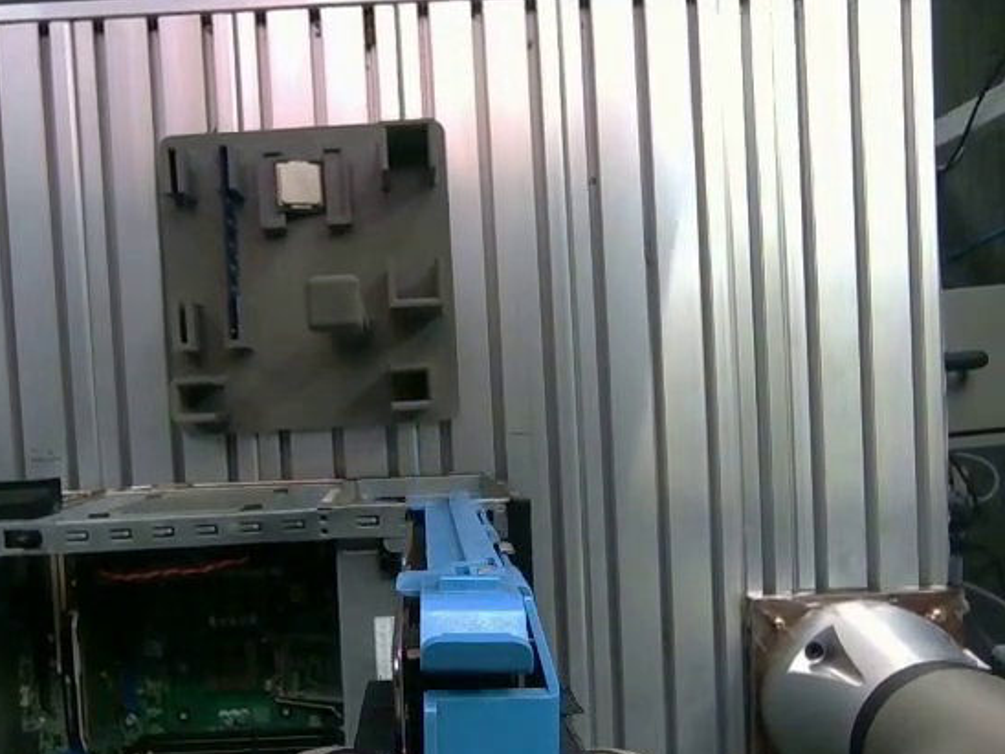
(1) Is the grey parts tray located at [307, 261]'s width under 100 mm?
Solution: nope
